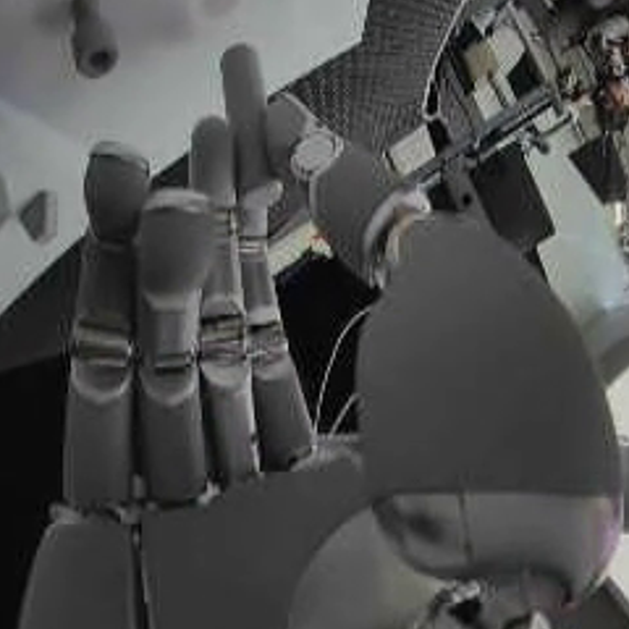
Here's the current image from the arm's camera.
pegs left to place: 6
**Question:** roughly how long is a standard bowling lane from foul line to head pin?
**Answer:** about 18 metres (60 feet)

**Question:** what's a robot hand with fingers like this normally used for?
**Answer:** it's normally used for gripping and handling objects.

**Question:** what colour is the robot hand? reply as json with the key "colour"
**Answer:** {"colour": "grey"}

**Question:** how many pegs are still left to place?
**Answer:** there are 6 pegs left to place.

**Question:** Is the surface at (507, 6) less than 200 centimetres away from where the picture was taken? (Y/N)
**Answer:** Y.

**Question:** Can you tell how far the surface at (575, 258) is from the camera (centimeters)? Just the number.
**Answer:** 288.2

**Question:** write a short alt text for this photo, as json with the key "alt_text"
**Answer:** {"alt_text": "a jointed robot hand seen from its wrist, with a pale surface and a cluttered work area behind it"}

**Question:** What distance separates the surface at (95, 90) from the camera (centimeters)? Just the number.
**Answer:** 11.3

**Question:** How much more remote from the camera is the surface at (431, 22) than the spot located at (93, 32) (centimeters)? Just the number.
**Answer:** 16.3

